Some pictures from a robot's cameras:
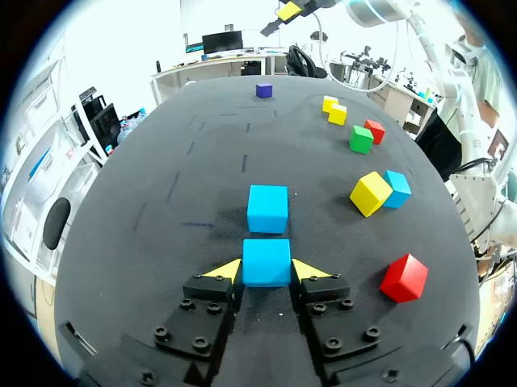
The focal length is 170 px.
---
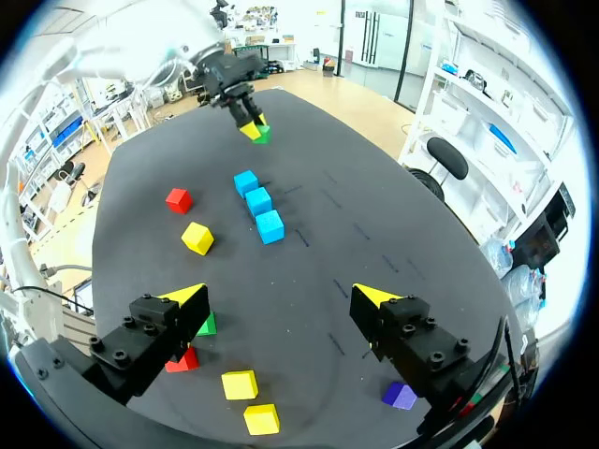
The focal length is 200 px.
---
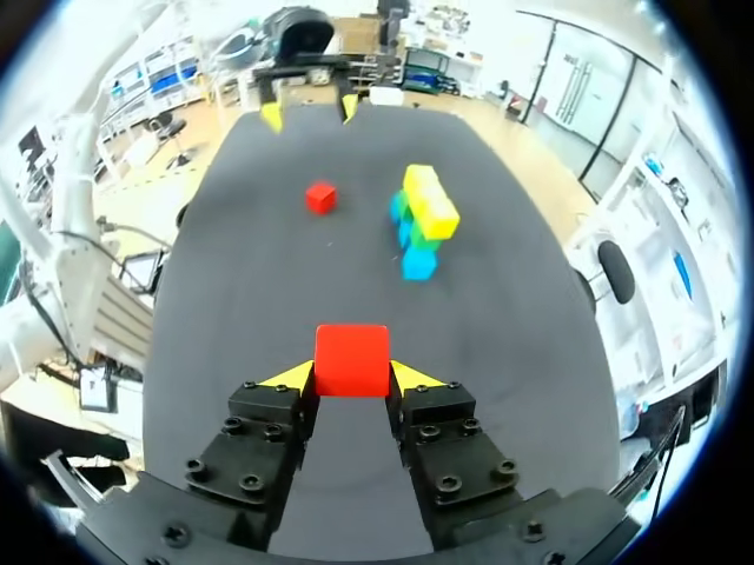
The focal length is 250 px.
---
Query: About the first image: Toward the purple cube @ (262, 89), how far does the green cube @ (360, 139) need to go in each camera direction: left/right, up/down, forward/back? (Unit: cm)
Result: Left 14.4 centimetres / up 16.6 centimetres / forward 13.0 centimetres.
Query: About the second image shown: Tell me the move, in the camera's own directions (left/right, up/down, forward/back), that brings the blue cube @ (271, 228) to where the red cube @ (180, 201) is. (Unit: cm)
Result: Left 15.2 centimetres / up 4.0 centimetres / forward 3.3 centimetres.
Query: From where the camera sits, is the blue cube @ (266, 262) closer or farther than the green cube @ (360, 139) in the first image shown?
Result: Closer.
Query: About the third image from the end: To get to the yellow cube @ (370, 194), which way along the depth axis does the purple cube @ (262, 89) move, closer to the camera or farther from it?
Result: Closer.
